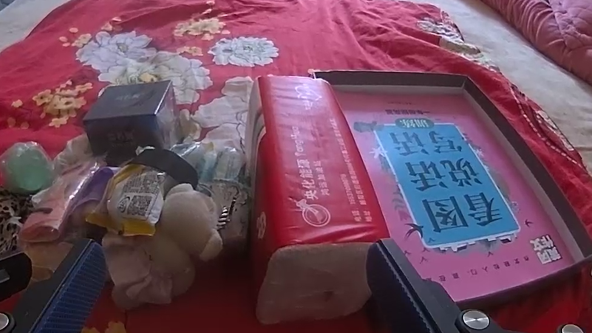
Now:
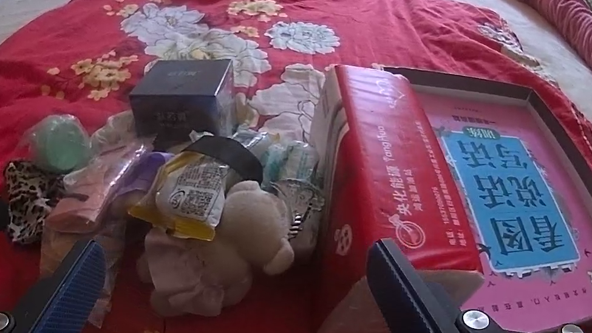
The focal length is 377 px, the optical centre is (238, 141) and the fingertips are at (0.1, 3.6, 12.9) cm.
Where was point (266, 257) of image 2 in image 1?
[199, 246]
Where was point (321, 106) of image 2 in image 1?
[249, 115]
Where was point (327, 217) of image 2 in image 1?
[253, 209]
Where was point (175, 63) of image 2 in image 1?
[123, 87]
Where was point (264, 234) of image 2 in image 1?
[196, 227]
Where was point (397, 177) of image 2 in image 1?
[307, 169]
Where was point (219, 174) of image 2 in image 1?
[157, 180]
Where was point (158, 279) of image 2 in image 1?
[115, 275]
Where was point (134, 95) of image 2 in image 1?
[87, 120]
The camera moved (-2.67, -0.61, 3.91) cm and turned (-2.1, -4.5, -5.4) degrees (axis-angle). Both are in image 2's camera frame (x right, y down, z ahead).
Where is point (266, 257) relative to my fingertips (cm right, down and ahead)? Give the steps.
Match in image 1: (199, 246)
Lens distortion: small
With the camera's turn undone = (199, 246) rotated by (2.1, 4.5, 5.4) degrees = (220, 228)
Parallax in x = 220 - 266 = -46 px
Pixels from centre = 220 - 238 = -18 px
Depth = (focal length * move right - pixels from centre * move ahead) / parallax = (377 * (-2.67) - (-18) * 3.91) / (-46) = (-1006.59 - (-70.38)) / (-46) = -936.21 / (-46) = 20.4 cm
Right of the camera: about 1.5 cm
Down from the camera: about 6.5 cm
Offset = (right, down, depth) - fingertips = (1.5, 6.5, 20.4) - (0.1, 3.6, 12.9) = (1.4, 2.9, 7.5) cm
Would closing now pinch that exact spot? no
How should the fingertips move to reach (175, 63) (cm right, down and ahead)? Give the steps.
Match in image 1: (123, 87)
Lens distortion: too large to triangulate
Depth: about 34.3 cm
Right of the camera: about -5.9 cm
Down from the camera: about -7.3 cm
Offset = (right, down, depth) - fingertips = (-5.9, -7.3, 34.3) - (0.1, 3.6, 12.9) = (-6.0, -10.9, 21.4) cm
Would closing now pinch that exact spot? no
